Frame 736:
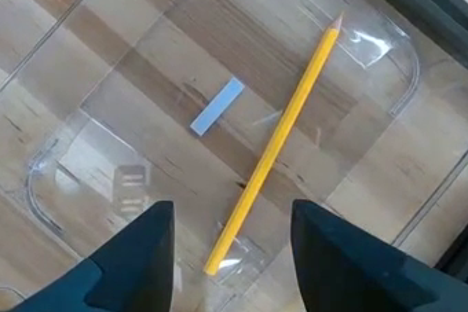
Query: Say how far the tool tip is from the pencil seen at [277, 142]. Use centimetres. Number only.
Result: 16.8
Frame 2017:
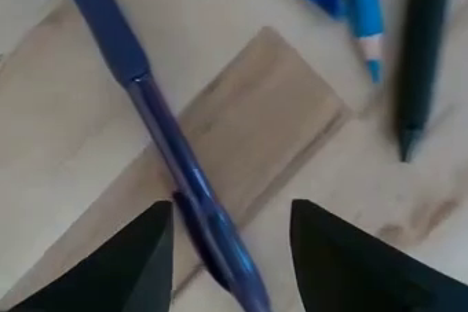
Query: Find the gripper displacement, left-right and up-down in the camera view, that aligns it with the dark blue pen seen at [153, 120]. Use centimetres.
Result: left by 2.4; up by 1.4
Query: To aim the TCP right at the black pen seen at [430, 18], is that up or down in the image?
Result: up
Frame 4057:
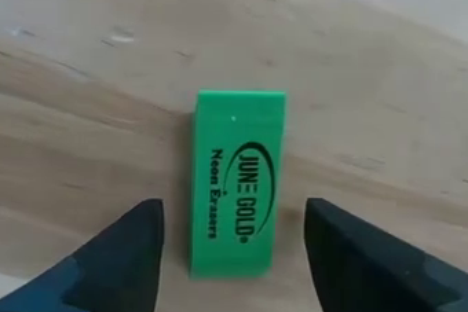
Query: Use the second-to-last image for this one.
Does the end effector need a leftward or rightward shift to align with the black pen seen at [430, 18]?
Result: right
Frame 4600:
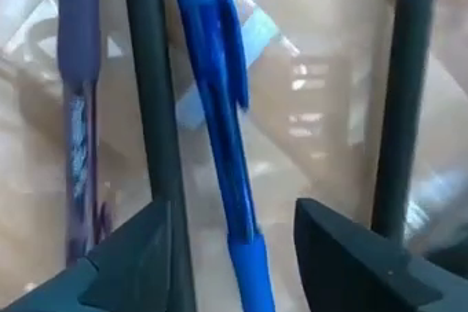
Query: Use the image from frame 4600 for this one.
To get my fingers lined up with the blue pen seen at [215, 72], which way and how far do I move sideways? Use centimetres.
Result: left by 0.5
